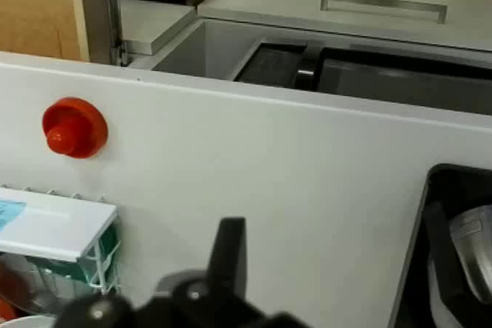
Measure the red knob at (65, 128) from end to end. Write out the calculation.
Physical size: about 7.7 cm
Opposite edges: (42, 128), (107, 128)
Size in the image = 107 - 42 = 65 px
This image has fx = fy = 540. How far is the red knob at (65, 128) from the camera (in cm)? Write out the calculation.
Distance from the camera = focal length * physical size / size in the image = 540 * 7.7 / 65 = 64.0 cm
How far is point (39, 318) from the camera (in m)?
0.735
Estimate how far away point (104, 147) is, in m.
0.669
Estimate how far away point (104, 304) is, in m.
0.107
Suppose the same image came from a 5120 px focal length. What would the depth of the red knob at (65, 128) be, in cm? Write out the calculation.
Distance from the camera = focal length * physical size / size in the image = 5120 * 7.7 / 65 = 606.5 cm
